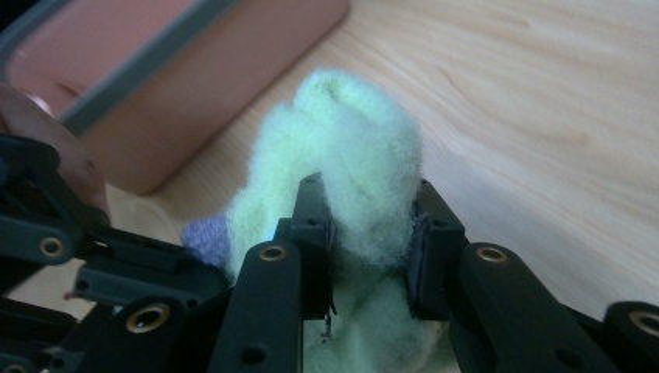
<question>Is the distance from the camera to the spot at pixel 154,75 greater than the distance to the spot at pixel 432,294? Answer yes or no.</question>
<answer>yes</answer>
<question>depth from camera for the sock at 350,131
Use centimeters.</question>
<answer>about 8.5 cm</answer>
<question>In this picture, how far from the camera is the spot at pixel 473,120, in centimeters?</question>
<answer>about 20.1 cm</answer>
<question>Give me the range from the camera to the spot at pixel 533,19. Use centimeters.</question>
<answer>about 22.1 cm</answer>
